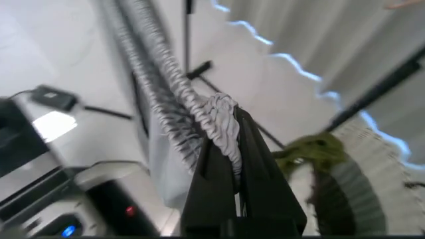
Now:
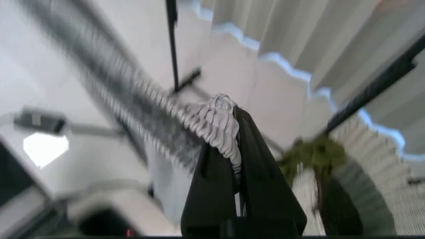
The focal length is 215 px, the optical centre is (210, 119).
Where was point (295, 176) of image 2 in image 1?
[294, 169]
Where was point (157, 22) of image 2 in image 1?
[172, 13]
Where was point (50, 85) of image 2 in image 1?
[65, 65]
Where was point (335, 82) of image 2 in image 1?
[343, 86]
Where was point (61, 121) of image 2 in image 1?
[73, 101]
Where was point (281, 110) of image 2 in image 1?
[287, 109]
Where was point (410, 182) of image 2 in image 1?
[406, 186]
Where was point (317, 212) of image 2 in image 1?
[311, 204]
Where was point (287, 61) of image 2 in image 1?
[297, 62]
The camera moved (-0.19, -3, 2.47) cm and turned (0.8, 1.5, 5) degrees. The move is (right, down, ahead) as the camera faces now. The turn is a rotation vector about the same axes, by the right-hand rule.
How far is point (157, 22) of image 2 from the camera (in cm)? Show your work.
Match in image 1: (172, 13)
Lens distortion: small
Corrected for the turn = (172, 13) rotated by (-0.8, -1.5, -5) degrees = (157, 20)
Parallax in y = 20 - 22 = -2 px, too small to triangulate
Depth by eye ~ 156.4 cm
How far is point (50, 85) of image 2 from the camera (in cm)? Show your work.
Match in image 1: (65, 65)
Lens distortion: small
Corrected for the turn = (65, 65) rotated by (-0.8, -1.5, -5) degrees = (53, 80)
Parallax in y = 80 - 85 = -5 px, too small to triangulate
Depth by eye ~ 120.8 cm
